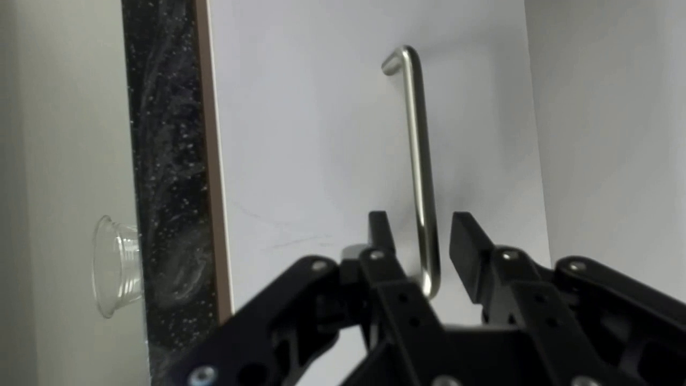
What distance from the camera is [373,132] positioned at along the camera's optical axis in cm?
19.0

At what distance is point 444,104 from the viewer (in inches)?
7.68

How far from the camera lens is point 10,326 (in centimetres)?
71.1

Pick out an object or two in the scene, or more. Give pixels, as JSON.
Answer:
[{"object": "silver handle", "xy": [418, 133]}]

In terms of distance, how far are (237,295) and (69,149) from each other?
0.77m

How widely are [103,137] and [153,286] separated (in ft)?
2.24

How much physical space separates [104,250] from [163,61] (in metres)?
0.22

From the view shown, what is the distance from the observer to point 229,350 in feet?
0.28

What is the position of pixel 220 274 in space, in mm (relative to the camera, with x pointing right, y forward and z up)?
(-73, 227, -46)

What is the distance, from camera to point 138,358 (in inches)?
30.05

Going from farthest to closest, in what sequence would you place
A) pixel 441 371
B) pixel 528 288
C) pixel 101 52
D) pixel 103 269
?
pixel 101 52 → pixel 103 269 → pixel 528 288 → pixel 441 371

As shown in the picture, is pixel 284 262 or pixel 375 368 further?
pixel 284 262

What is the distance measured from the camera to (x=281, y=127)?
181 millimetres

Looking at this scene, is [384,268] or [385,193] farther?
[385,193]

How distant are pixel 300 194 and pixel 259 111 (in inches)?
1.67

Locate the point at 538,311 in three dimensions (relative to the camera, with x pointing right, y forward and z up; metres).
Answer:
(0.045, 0.093, -0.028)

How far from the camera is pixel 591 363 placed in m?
0.07

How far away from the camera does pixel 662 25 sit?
347 mm
